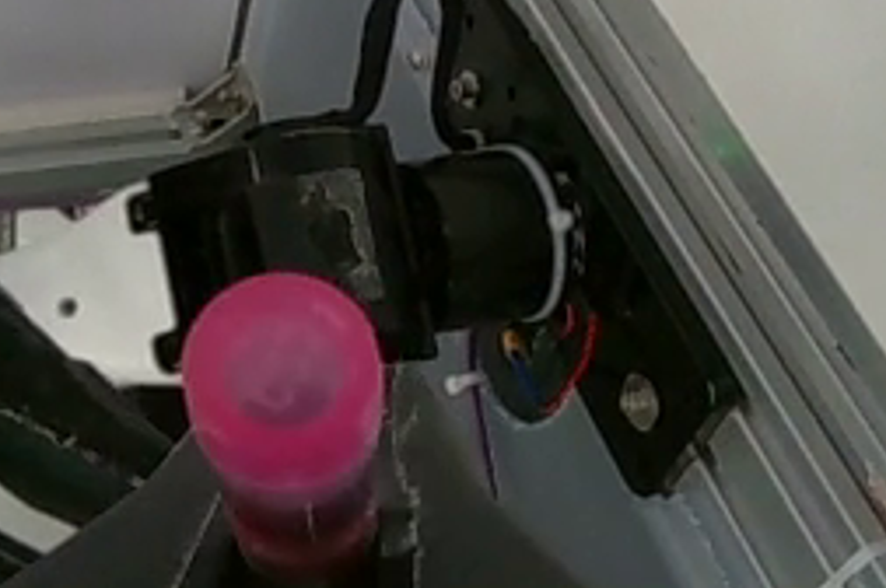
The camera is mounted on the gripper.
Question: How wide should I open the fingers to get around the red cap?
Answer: approx. 1.2 centimetres

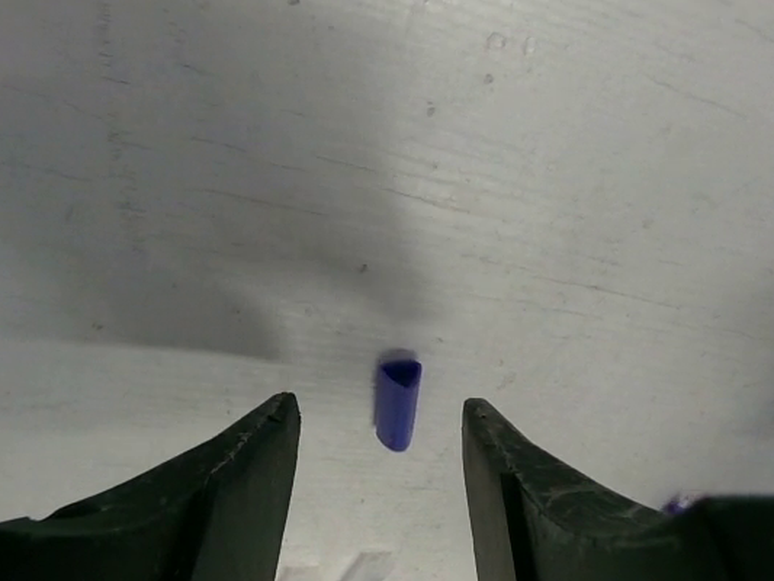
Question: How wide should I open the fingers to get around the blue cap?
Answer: approx. 1.4 centimetres

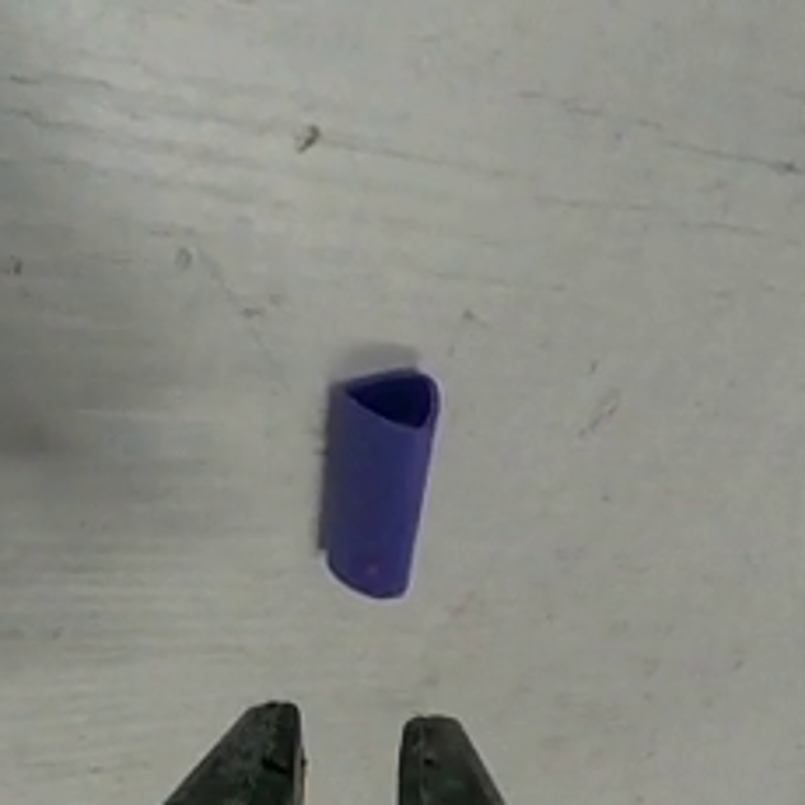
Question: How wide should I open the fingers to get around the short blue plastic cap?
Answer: approx. 1.4 centimetres

